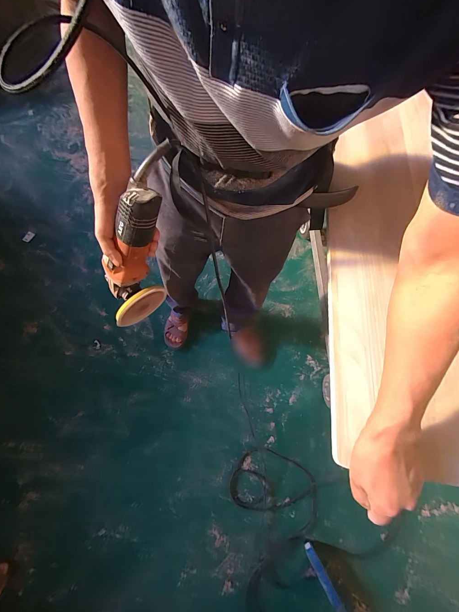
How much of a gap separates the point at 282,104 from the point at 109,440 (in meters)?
1.243

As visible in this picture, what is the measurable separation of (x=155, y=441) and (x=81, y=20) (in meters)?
1.197

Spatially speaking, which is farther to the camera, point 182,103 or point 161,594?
point 161,594

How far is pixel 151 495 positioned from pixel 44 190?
5.593 ft

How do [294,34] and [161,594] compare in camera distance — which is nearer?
[294,34]

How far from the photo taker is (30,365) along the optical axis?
1148mm

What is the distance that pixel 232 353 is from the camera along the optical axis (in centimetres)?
123.8

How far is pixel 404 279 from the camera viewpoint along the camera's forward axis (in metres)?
0.302

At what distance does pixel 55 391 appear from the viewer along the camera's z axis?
1.147 m

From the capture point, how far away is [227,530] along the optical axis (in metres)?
0.988

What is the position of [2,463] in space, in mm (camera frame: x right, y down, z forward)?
(-896, 620, 1048)

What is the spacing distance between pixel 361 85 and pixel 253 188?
227mm

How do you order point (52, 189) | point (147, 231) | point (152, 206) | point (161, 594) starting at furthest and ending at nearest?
point (52, 189) → point (161, 594) → point (147, 231) → point (152, 206)

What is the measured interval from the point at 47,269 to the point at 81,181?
2.131ft

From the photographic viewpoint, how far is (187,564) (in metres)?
0.949

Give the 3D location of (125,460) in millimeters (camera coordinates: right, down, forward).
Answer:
(-409, 604, 1059)

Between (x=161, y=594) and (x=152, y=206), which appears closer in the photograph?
(x=152, y=206)

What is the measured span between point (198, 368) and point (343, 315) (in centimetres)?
84.0

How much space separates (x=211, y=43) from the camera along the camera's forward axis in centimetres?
21.4

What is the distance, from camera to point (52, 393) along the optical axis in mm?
1141

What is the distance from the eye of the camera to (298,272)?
143.8cm

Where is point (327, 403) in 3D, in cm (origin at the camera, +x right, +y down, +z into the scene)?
(40.9, 40.9, 114.8)

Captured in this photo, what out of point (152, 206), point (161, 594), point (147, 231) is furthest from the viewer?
point (161, 594)
